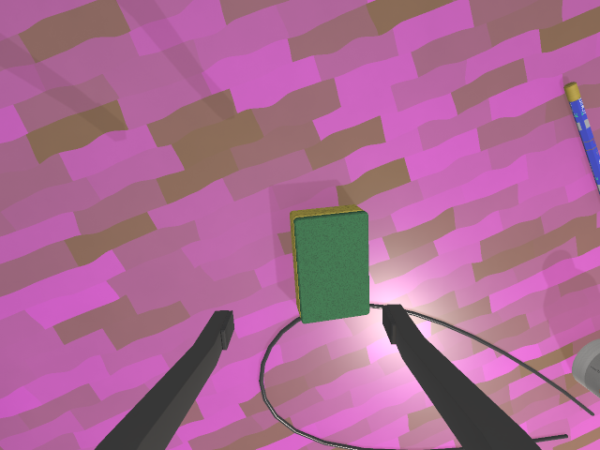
(1) Determine whether the sponge at (x=331, y=262) is located at a distance greater than 100 mm from the camera. (yes/no)
Solution: Yes.
(2) Point (x=62, y=93) is how far from the sponge at (x=331, y=262)?
Solution: About 226 mm.
(3) Please tell me the depth of the pencil at (x=584, y=129) as seen from the camera.
Solution: About 306 mm.
(4) Depth of point (x=112, y=365) from the viewer?
Solution: About 301 mm.
(5) Say the depth of point (x=238, y=264).
Solution: About 296 mm.
(6) Which one is closer up, point (x=377, y=202) or point (x=62, y=93)?
Solution: Point (x=62, y=93).
(7) Work out whether point (x=383, y=416) or point (x=318, y=126) is the more distant one.
Solution: Point (x=383, y=416).
